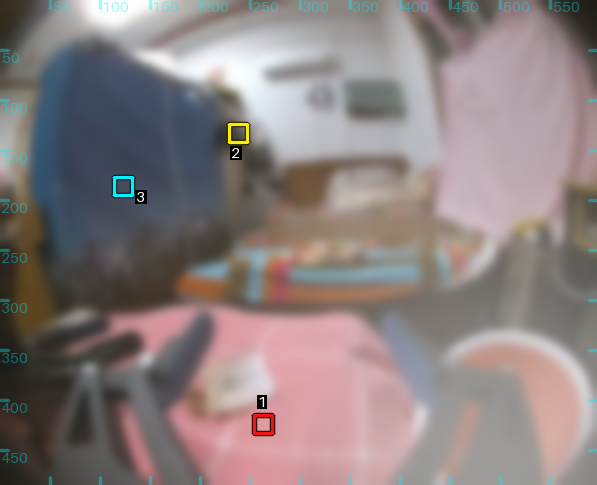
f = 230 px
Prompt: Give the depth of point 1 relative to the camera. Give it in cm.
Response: It's 14 centimetres away.

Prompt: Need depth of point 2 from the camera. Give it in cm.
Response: Close to 186 centimetres.

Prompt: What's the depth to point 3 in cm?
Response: The depth is 81 centimetres.

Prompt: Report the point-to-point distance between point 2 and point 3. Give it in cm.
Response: Just about 133 centimetres.

